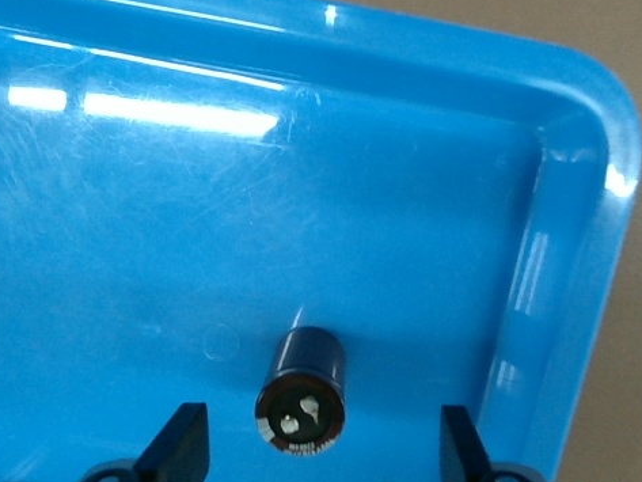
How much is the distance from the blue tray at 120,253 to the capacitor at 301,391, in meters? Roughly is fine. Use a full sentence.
A string stretched from the blue tray at 120,253 to the capacitor at 301,391 would measure 0.10 m.

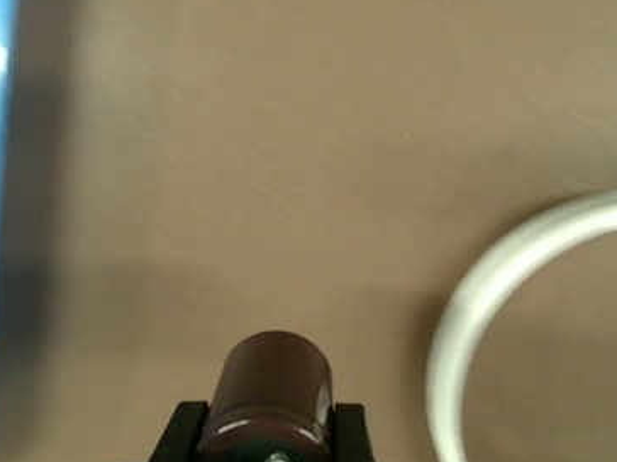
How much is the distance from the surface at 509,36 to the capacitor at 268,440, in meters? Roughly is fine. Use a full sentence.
A string stretched from the surface at 509,36 to the capacitor at 268,440 would measure 0.18 m.

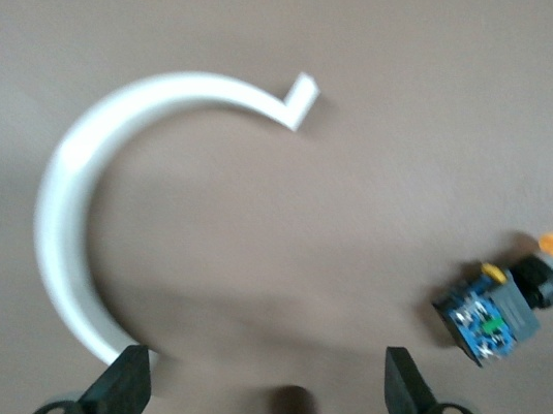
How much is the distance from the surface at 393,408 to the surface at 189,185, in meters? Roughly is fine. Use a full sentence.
A string stretched from the surface at 393,408 to the surface at 189,185 would measure 0.15 m.

